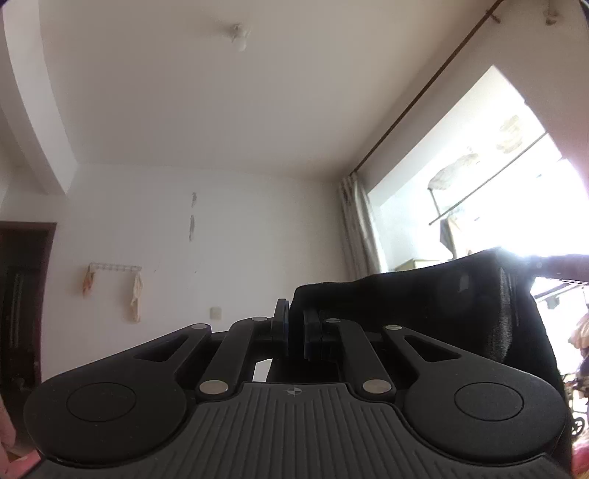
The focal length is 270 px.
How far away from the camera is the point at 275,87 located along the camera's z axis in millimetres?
1579

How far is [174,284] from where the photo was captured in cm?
184.1

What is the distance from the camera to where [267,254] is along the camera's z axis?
2.17 meters

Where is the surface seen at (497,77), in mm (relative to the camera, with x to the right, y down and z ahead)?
(1249, -1064, 1095)

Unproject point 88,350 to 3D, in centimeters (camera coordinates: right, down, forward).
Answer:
(-141.0, 68.3, 142.0)

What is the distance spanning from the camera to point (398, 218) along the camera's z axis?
2.63 metres

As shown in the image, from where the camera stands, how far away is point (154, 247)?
6.222 feet

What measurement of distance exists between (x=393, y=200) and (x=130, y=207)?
7.957ft

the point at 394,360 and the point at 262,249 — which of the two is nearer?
the point at 394,360

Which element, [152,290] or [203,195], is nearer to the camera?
[152,290]

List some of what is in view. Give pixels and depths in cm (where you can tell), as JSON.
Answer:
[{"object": "black garment", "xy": [441, 306]}, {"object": "lamp", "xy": [239, 37], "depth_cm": 114.1}, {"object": "white wall", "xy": [239, 220], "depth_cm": 221.9}, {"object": "curtain", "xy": [359, 227], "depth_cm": 212.9}, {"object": "bright window", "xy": [479, 191]}]

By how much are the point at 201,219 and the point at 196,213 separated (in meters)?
0.07

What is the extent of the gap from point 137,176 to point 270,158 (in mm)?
1184

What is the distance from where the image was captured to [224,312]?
188.2cm

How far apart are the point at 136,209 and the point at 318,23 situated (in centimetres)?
187.2

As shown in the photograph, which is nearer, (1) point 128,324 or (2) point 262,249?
(1) point 128,324

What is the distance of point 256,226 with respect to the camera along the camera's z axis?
2245 mm

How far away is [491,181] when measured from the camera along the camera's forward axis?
2.29m
